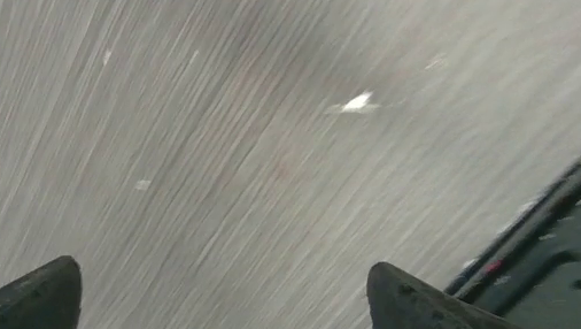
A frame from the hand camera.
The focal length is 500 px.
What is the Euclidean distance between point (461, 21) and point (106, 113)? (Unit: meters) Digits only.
0.177
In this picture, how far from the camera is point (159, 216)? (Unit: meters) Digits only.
0.274
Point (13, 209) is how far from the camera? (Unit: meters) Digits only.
0.278
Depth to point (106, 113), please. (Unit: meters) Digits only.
0.257
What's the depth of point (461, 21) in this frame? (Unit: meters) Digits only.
0.235
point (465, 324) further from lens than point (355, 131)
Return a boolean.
False
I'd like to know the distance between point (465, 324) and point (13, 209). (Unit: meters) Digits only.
0.271
